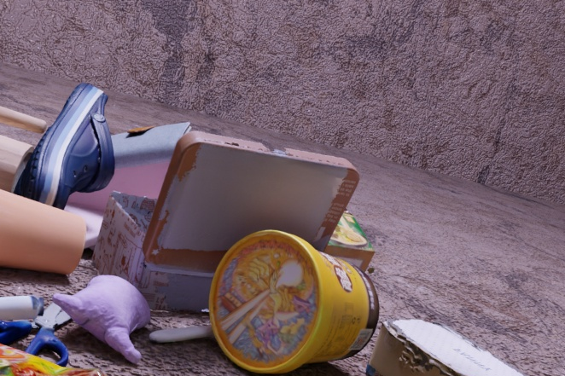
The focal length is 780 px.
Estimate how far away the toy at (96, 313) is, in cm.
65.1
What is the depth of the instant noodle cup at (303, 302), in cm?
68.6
